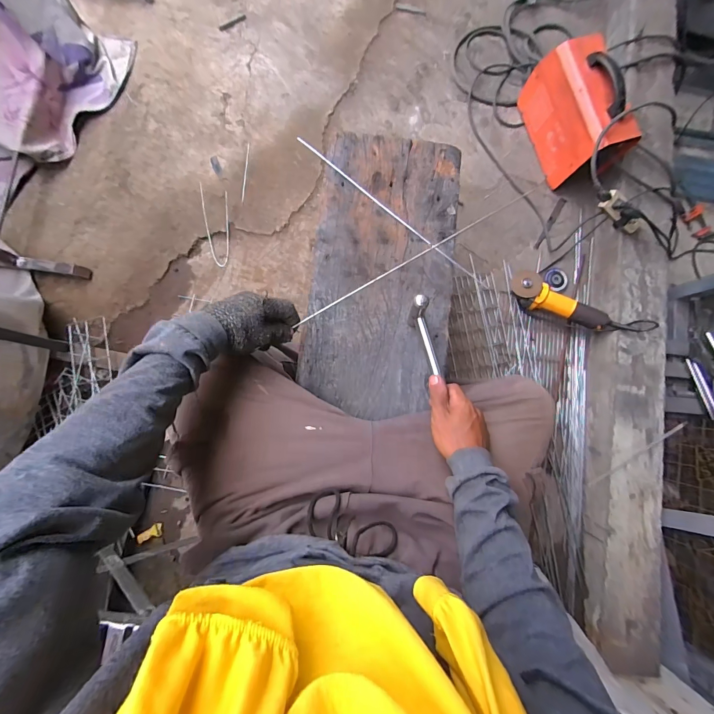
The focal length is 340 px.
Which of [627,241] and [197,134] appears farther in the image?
[197,134]

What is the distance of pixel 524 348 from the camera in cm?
100.5

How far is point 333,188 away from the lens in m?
0.613

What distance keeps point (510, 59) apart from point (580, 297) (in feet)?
2.708

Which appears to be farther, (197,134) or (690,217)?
(690,217)

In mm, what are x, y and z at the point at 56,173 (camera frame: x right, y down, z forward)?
(-909, -556, 1022)

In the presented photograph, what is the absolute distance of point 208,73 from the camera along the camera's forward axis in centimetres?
108.7

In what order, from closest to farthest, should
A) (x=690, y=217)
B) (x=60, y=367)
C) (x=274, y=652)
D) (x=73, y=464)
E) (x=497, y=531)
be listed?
(x=274, y=652)
(x=73, y=464)
(x=497, y=531)
(x=60, y=367)
(x=690, y=217)

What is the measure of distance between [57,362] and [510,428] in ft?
3.745

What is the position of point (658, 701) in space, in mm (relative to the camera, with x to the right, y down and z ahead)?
(670, 764, 749)

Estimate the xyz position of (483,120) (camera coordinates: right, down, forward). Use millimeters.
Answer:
(410, -764, 1092)

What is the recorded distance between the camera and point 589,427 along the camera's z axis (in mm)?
970

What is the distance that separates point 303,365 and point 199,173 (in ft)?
2.777

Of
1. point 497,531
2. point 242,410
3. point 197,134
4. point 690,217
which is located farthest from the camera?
point 690,217

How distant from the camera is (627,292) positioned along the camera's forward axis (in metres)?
0.923

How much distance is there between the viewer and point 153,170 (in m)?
1.039

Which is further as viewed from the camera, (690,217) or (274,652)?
(690,217)

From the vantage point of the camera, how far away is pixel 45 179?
102.1 cm

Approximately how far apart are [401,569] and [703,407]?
129.2 cm

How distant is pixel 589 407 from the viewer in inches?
38.38

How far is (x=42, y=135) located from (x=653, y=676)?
7.116 feet

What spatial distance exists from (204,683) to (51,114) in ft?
4.849

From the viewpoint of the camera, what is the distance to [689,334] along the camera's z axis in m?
1.069
